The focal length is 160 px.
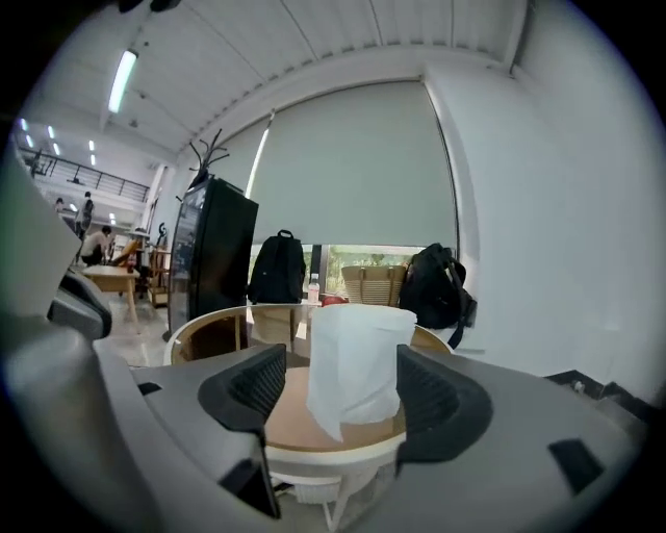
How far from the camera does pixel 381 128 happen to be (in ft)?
3.292

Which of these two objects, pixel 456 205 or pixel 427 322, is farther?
pixel 456 205

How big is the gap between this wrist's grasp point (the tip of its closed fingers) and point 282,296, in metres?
0.876

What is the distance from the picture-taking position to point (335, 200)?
1070 millimetres

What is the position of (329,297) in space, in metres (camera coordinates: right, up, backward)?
(-0.023, -0.092, -0.490)

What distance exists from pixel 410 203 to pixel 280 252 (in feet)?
2.959

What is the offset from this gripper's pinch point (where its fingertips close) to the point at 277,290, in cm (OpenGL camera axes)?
(-35.2, -8.6, -80.8)

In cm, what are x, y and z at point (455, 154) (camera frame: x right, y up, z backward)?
(76.6, 73.5, -74.7)

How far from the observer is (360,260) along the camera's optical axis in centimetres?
104.2

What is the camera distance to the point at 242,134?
5.451ft

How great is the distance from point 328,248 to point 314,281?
287 mm

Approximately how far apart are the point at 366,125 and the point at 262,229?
49.67 inches

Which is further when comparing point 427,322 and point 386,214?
point 386,214

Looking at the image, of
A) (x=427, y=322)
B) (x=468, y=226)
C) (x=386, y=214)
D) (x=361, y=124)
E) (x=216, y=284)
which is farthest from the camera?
(x=361, y=124)

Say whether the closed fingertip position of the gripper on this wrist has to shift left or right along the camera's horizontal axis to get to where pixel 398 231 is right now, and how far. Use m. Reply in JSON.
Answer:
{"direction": "right", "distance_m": 0.381}

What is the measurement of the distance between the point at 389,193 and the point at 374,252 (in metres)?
0.407

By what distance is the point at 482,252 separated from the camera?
22.64 inches

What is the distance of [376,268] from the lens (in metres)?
0.802

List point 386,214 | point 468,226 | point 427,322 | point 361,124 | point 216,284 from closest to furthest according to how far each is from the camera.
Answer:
point 427,322 < point 468,226 < point 216,284 < point 386,214 < point 361,124

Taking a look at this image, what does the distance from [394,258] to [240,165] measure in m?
2.016

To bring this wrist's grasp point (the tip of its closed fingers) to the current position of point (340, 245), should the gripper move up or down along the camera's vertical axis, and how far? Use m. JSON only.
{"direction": "up", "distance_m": 0.204}

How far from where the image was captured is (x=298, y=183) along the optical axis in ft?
3.930

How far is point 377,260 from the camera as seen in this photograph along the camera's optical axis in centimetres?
100.3

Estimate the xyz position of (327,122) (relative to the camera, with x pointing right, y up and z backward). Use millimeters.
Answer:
(-90, 1377, -1179)

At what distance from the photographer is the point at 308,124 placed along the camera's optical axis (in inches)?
49.36

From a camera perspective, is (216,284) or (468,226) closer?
(468,226)

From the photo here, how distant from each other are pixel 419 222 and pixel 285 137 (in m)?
1.570
